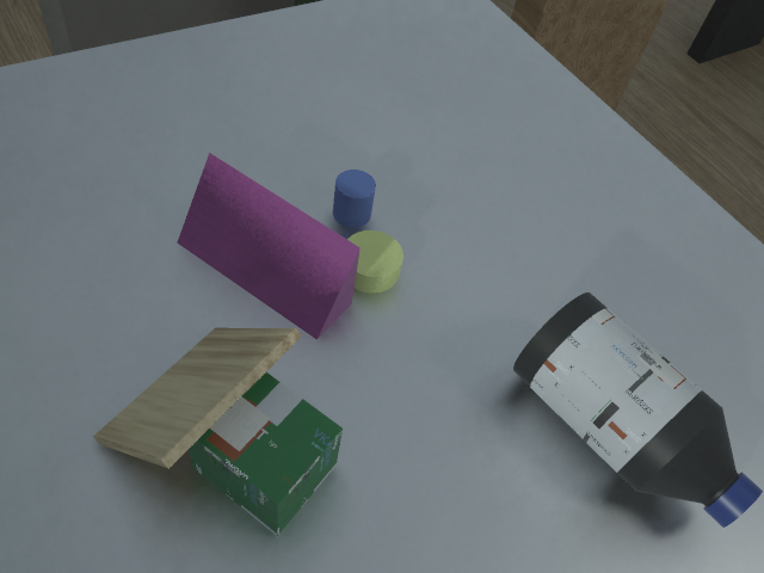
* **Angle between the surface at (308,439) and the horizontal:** 0 deg
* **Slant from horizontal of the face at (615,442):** 76 deg
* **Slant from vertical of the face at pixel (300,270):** 33 deg
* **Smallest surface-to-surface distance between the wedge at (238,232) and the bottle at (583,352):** 0.12 m
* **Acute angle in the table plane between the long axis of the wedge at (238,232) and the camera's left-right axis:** 35 deg
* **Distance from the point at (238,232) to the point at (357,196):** 0.09 m
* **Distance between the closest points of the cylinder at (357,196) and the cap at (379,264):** 0.02 m
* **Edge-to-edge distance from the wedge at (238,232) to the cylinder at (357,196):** 0.05 m
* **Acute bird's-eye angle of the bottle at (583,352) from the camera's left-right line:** 50 deg
